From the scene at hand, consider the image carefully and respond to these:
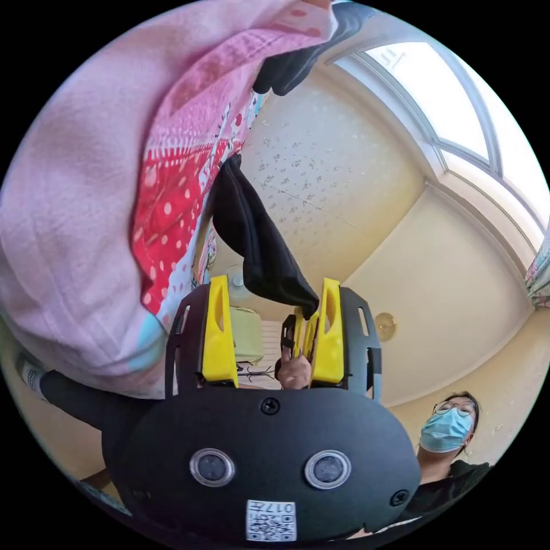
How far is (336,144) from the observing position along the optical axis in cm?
113.1

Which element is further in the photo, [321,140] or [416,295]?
[416,295]

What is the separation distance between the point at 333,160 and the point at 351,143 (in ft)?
0.871

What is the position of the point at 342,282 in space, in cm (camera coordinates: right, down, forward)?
(106.4, 1.6, 254.0)

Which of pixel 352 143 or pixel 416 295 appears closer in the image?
pixel 352 143

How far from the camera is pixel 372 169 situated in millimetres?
1323

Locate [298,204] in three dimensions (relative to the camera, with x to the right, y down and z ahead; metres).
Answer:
(0.212, -0.801, 1.590)

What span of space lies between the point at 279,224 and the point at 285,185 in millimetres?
424

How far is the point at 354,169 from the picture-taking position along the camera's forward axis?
4.388ft

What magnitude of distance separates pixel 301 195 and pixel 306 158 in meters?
0.380

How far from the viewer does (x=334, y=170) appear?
134.2cm

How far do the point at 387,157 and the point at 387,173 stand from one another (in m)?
0.192

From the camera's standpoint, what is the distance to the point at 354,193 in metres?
1.547

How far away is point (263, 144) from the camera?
108.9 centimetres

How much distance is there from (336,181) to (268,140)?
796mm

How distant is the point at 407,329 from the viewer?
5.645ft

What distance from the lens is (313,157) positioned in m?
1.236

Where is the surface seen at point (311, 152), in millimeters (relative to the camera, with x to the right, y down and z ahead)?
(306, -1179, 1196)

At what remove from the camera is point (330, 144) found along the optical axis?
1.133 metres

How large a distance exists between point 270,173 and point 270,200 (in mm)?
268
